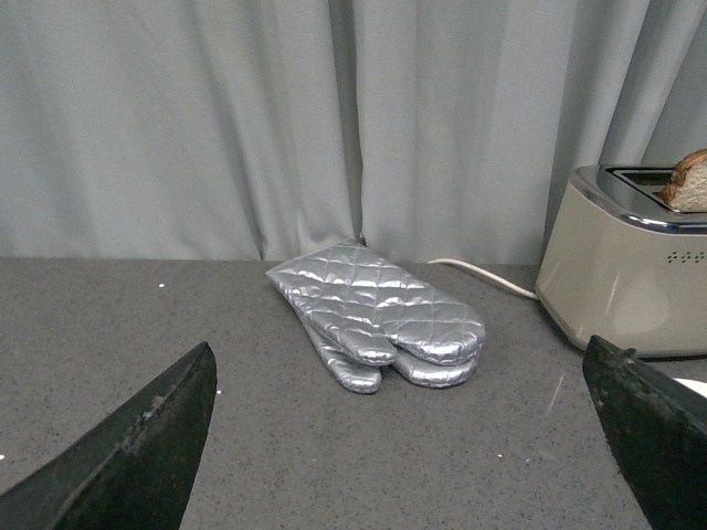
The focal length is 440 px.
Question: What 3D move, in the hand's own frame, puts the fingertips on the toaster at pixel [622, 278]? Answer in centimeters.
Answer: right 26.2cm; down 16.0cm; forward 29.9cm

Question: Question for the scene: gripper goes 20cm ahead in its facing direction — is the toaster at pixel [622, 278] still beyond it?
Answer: yes

